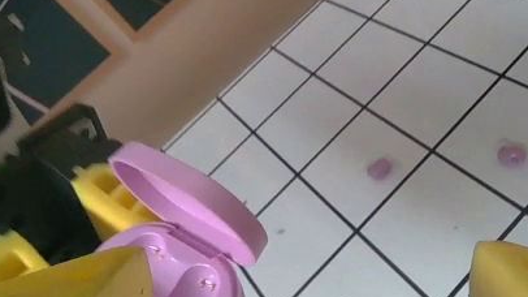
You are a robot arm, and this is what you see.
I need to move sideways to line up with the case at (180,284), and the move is 1.5 in to the left.
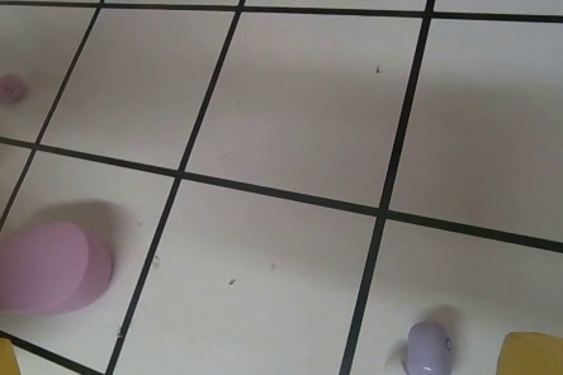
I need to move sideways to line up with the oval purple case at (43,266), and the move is 3.8 in to the left.
